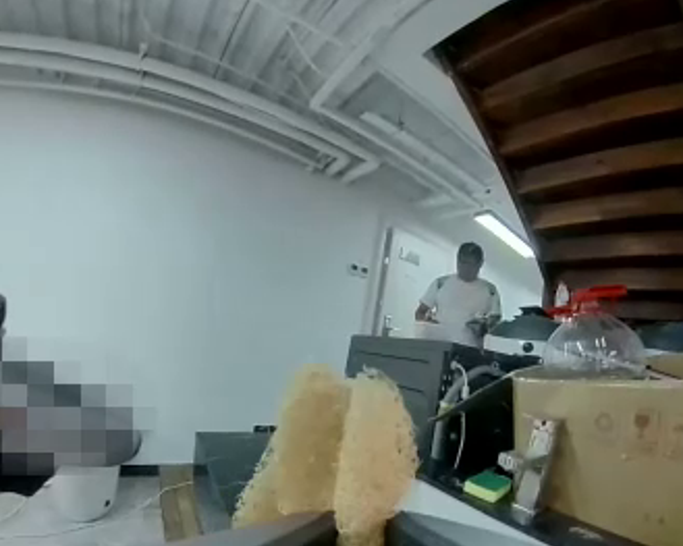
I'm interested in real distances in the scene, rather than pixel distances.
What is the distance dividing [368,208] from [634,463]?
2.927m

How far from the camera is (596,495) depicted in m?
0.318

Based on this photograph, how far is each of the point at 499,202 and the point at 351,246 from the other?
1.596 meters

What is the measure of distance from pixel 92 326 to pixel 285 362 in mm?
1414

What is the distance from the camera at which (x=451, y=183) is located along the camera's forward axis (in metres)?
2.762

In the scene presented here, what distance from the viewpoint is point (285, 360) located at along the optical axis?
2432 millimetres

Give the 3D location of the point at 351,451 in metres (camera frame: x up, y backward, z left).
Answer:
(-0.055, -0.085, -0.003)

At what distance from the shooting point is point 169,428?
185.9 cm

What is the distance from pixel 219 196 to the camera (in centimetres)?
232.4

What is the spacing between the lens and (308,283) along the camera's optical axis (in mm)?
2641

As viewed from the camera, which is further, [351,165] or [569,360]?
[351,165]

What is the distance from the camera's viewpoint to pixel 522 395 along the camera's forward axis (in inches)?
19.42

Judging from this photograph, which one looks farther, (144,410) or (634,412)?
(144,410)

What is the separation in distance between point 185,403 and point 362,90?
2.486 meters

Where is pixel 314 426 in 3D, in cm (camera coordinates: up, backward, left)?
(-5.1, -9.5, 1.0)

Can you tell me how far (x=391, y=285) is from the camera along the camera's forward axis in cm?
312.7

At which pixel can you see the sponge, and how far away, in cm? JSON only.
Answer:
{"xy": [335, 445], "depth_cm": 9.1}

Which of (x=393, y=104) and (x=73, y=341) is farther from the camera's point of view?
(x=393, y=104)
